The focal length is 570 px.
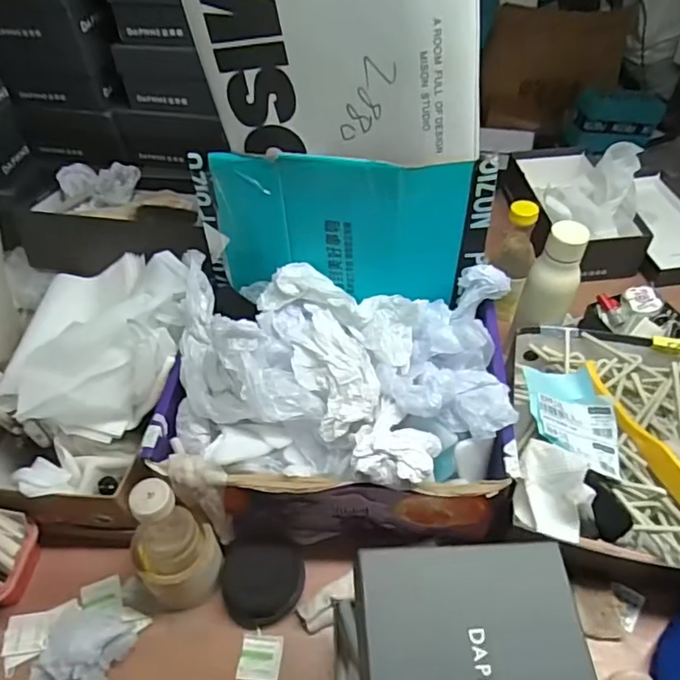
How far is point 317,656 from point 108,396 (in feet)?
1.219

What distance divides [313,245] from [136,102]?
40.4 cm

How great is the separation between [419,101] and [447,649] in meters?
0.506

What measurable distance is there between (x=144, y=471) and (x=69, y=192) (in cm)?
50.7

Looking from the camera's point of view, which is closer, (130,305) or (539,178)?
(130,305)

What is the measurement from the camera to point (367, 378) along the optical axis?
66.0 cm

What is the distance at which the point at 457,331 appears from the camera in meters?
0.669

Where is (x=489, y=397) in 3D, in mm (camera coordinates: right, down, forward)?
(159, 62, 613)

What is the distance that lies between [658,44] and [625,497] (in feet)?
7.900

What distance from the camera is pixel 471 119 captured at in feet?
1.977

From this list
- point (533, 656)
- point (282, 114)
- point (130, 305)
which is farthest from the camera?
point (130, 305)

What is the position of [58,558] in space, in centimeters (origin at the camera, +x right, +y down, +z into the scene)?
(-35.1, 27.2, 71.6)

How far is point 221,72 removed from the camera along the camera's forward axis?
1.973 ft

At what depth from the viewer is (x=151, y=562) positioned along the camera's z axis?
620 millimetres

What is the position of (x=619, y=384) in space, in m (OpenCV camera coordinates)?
(0.373, 0.059, 0.765)

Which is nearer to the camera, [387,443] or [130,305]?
[387,443]

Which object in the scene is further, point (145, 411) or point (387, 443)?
point (145, 411)

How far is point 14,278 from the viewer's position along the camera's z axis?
86.5 centimetres

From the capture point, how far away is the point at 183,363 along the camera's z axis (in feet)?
2.264

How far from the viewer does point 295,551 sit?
26.14 inches

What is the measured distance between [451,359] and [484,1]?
7.495ft

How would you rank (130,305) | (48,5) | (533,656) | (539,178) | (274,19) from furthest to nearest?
(539,178)
(48,5)
(130,305)
(274,19)
(533,656)

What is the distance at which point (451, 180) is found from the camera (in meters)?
0.654
